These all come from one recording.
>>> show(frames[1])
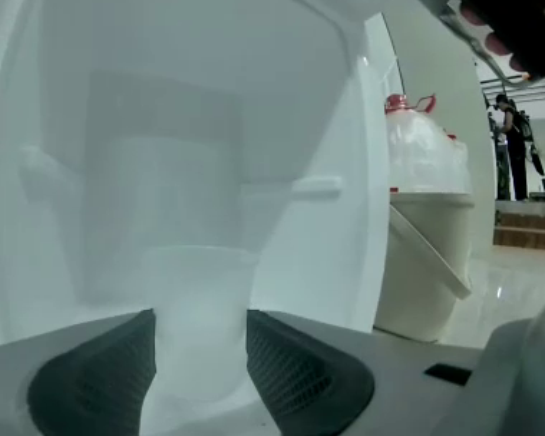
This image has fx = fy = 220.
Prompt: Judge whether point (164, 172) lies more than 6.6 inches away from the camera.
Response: yes

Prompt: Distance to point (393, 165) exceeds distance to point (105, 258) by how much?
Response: 14.1 inches

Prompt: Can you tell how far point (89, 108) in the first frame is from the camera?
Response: 5.7 inches

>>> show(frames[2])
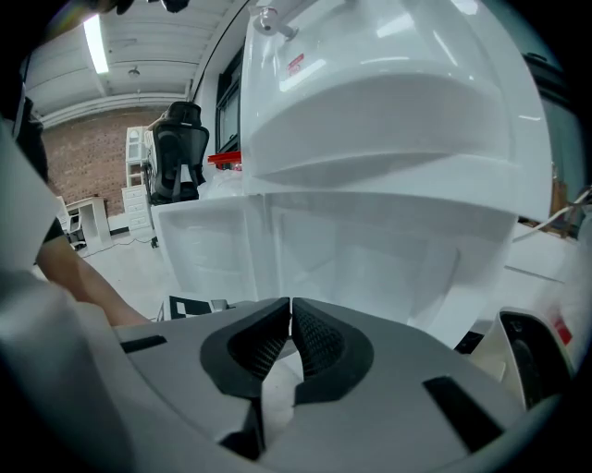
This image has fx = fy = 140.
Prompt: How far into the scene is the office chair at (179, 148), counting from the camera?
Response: 34.0 inches

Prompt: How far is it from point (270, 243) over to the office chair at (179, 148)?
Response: 52.4 inches

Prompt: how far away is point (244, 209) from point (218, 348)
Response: 8.4 inches

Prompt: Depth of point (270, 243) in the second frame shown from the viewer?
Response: 9.7 inches

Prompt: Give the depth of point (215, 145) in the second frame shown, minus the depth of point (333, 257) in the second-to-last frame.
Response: 60.7 inches

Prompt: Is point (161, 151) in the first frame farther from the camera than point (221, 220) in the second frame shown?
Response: no

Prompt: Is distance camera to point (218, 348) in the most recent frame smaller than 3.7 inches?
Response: yes

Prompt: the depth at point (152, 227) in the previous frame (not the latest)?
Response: 8.2 inches

